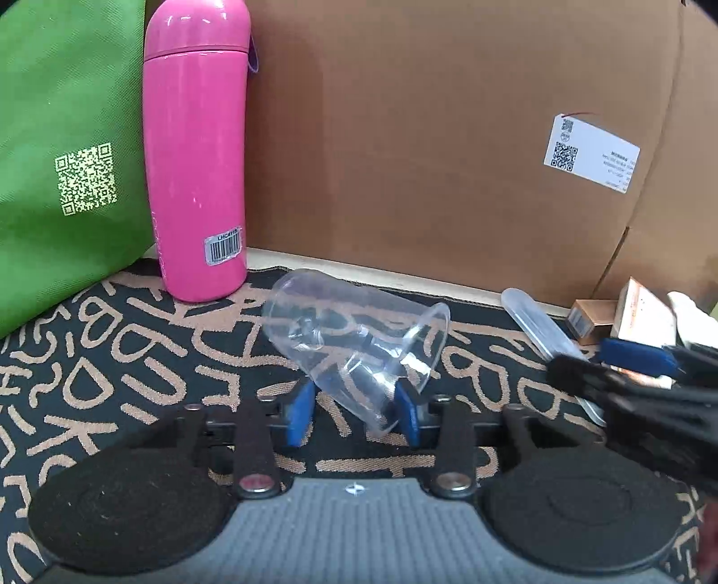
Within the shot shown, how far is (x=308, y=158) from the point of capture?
0.213 m

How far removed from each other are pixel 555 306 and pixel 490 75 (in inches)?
7.82

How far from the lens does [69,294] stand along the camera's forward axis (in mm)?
183

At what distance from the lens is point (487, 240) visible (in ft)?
0.769

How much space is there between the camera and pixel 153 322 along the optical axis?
0.606ft

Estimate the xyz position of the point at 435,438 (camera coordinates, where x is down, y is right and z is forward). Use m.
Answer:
(0.041, 0.024, 0.095)

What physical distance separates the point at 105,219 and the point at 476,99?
255 mm

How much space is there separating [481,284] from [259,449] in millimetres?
232

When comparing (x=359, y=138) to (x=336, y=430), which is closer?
(x=336, y=430)

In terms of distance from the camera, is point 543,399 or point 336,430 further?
point 543,399

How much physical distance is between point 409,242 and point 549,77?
161mm

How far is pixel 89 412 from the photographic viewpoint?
130mm

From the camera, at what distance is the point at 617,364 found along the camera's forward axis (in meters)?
0.141

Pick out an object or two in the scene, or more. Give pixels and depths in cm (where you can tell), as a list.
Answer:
- upright pink bottle (194, 152): 15.5 cm
- frosted plastic case (533, 324): 22.5 cm
- patterned mat (112, 359): 15.8 cm
- clear plastic cup (354, 341)
- green bag (67, 134)
- cardboard wall (404, 134): 19.5 cm

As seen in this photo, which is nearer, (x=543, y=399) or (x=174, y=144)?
(x=174, y=144)

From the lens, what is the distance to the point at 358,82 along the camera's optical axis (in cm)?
17.6

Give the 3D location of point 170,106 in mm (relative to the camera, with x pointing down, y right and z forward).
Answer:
(-105, -99, 134)

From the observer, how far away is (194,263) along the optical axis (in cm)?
18.7
